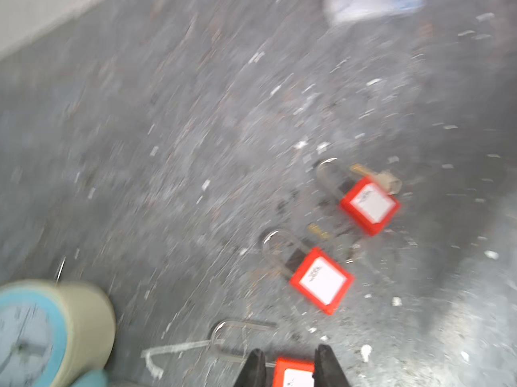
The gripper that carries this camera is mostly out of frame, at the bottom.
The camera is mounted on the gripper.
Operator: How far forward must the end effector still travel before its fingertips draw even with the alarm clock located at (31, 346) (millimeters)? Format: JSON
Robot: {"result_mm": 71}
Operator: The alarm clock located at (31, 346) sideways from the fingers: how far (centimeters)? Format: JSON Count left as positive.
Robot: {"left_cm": 18.1}
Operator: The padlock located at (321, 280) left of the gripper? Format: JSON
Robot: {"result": false}
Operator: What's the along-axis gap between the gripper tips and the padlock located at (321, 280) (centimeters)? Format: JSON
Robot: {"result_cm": 12.7}
